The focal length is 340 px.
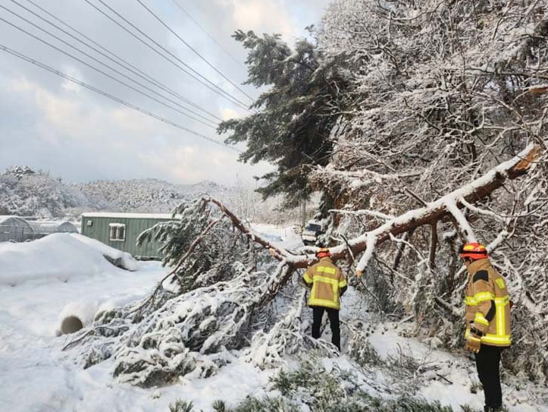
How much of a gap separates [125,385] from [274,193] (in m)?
8.59

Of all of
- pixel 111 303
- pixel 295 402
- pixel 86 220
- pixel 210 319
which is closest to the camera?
pixel 295 402

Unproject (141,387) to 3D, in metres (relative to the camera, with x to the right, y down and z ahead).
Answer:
(-1.45, 1.98, 3.79)

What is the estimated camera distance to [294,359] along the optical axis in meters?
4.52

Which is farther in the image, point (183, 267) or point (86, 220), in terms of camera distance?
point (86, 220)

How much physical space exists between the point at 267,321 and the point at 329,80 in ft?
23.9

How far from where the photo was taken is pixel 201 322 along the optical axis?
458cm

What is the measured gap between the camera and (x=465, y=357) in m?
5.14

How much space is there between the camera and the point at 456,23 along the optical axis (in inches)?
222

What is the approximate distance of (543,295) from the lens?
400cm

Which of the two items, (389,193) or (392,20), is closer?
(392,20)

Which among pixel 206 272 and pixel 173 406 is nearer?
pixel 173 406

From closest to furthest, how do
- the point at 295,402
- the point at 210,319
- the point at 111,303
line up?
the point at 295,402
the point at 210,319
the point at 111,303

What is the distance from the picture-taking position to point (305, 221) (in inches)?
774

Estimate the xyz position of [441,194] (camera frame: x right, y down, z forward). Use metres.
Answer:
(2.94, -0.20, 5.93)

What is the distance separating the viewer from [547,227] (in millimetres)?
4044

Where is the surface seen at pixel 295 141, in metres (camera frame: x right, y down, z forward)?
(0.70, -2.05, 10.73)

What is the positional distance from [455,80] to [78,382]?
21.1 feet

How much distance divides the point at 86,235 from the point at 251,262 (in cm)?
1984

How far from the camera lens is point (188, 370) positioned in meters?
4.08

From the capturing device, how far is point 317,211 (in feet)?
35.1

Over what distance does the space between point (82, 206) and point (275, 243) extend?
255ft

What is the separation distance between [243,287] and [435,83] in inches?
177
